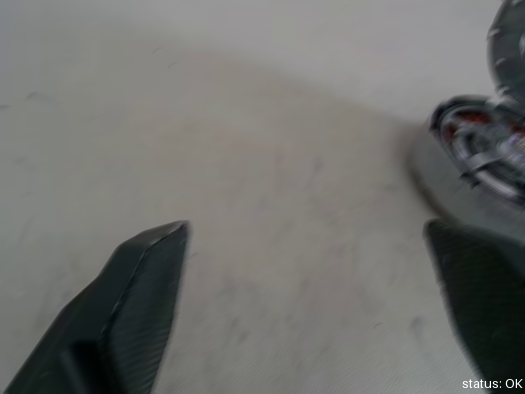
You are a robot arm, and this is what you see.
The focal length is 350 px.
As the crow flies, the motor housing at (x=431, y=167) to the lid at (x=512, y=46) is 7.8 centimeters.
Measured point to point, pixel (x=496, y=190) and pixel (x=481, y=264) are 9.1 centimeters apart.
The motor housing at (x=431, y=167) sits 17.1 centimeters from the camera.
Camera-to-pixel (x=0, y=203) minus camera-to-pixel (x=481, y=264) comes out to 6.0 centimeters.
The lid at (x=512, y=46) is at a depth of 17.7 centimeters.
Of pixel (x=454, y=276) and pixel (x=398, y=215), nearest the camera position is pixel (x=454, y=276).
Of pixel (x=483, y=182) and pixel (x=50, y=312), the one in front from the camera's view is pixel (x=50, y=312).
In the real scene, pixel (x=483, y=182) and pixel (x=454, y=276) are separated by 8.4 centimeters, point to point.
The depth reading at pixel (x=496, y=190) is 14.8 centimeters.
